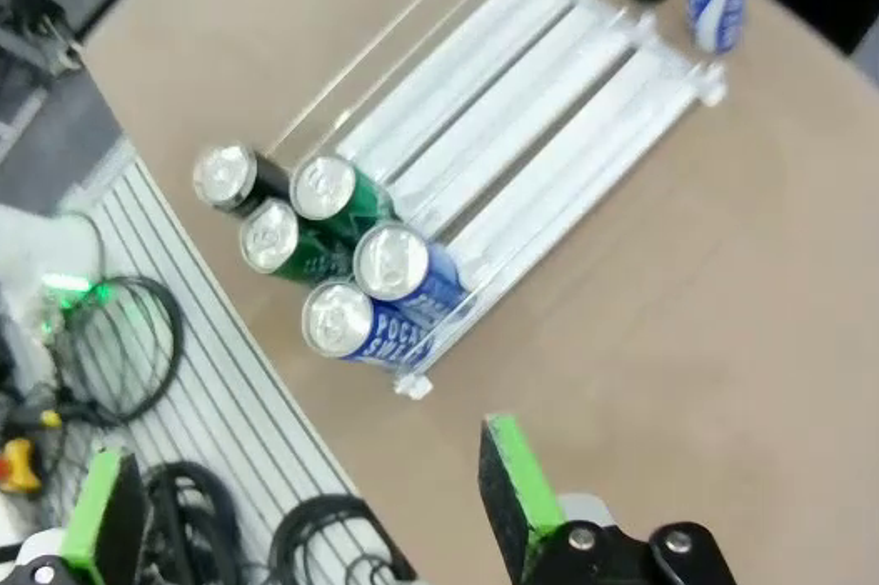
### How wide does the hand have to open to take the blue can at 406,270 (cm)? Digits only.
4.6

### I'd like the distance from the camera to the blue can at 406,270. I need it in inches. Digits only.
15.2

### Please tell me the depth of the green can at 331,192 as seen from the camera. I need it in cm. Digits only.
41.9

